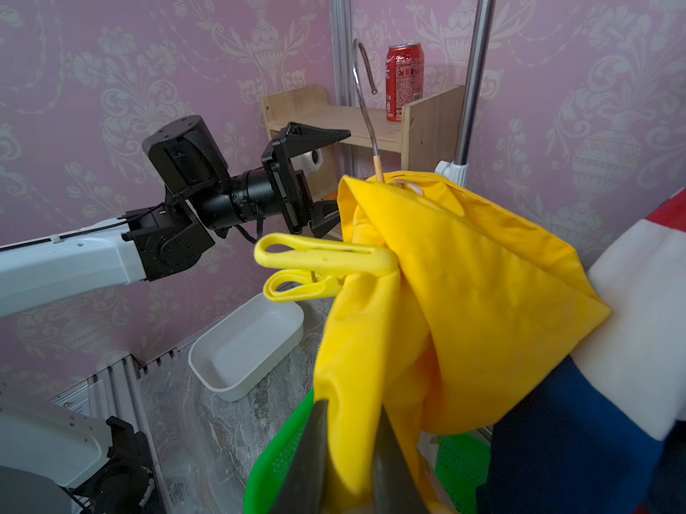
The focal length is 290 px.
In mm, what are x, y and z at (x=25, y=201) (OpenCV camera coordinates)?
(-544, -89, 493)

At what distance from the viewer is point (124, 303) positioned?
0.662m

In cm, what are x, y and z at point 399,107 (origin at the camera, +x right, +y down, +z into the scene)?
(10.0, -24.8, 50.8)

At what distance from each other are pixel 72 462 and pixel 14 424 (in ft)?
0.304

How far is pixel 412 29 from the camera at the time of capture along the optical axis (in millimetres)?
602

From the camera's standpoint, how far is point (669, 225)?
0.146 meters

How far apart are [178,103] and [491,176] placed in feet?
2.151

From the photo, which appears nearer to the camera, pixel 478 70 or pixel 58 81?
pixel 478 70

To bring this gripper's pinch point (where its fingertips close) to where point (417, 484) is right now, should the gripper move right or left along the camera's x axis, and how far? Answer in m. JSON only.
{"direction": "right", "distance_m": 0.024}

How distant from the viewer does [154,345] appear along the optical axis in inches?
29.69

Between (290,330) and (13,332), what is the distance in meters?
0.529

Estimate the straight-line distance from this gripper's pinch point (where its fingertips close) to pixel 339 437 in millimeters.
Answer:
25

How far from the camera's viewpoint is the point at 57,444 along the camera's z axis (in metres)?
0.352

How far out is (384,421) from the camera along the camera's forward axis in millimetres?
82

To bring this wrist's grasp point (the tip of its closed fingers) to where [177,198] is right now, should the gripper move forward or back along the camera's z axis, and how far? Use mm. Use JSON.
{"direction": "forward", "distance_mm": 226}

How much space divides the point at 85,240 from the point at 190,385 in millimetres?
463

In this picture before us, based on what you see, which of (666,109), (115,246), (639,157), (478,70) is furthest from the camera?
(639,157)

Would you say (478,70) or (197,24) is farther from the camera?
(197,24)

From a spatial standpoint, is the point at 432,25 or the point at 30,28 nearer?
the point at 30,28

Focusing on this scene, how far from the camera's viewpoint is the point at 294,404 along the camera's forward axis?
0.598 meters

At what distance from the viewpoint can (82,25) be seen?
0.453 metres

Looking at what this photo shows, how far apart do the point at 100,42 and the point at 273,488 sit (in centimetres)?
72.2

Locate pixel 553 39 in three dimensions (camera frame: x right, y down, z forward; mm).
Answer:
(324, -313, 438)

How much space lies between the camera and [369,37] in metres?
0.687

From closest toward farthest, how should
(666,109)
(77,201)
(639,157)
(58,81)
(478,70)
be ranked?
(478,70) → (666,109) → (639,157) → (58,81) → (77,201)

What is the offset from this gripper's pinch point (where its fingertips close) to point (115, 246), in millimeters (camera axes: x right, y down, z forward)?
(-233, -59, 199)

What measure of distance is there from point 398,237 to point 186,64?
2.128 ft
